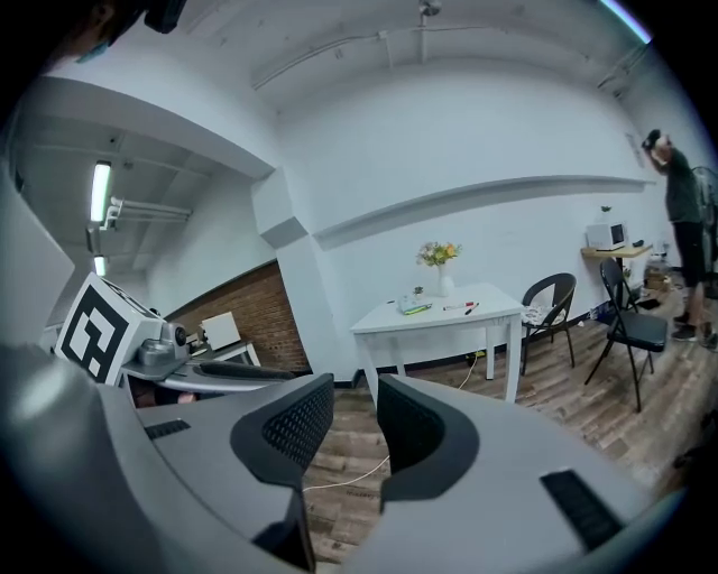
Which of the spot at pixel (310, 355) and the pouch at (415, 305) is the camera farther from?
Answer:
the spot at pixel (310, 355)
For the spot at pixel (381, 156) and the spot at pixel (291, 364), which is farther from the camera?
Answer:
the spot at pixel (291, 364)
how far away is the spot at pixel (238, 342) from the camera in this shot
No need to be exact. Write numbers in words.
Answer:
one hundred twenty-five centimetres
